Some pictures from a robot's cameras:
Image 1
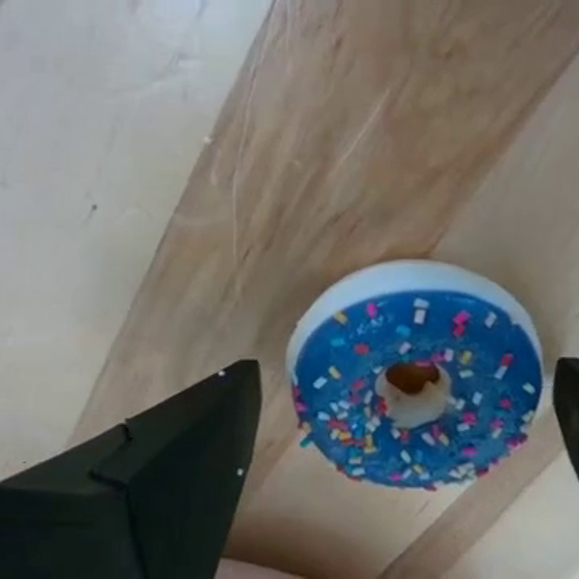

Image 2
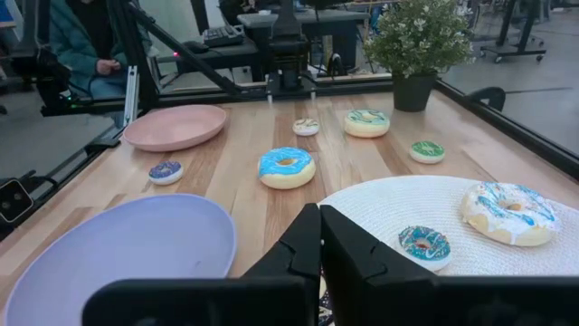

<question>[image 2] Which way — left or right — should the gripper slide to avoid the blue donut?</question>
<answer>Right.</answer>
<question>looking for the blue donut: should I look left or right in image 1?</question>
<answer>Right.</answer>
